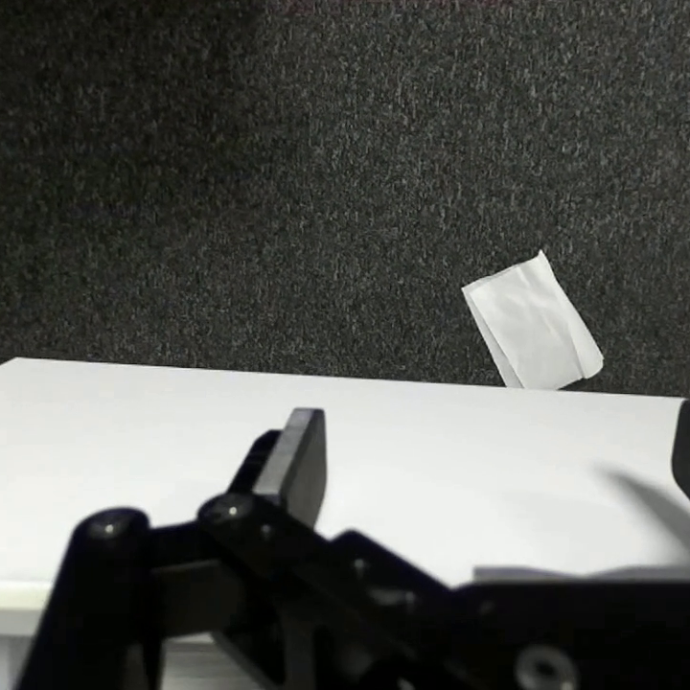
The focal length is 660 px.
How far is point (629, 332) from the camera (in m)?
0.989
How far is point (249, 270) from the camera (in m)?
0.948
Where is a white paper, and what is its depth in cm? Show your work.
Location: (547, 356)
Opposite edges: (489, 349), (575, 308)
Size in pixels = √((575 − 489)² + (349 − 308)²) = 95 px
Physical size ≈ 13.8 cm
Distance = focal length × physical size ÷ size in pixels = 660 × 13.8 ÷ 95 = 95.9 cm
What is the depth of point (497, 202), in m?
0.942
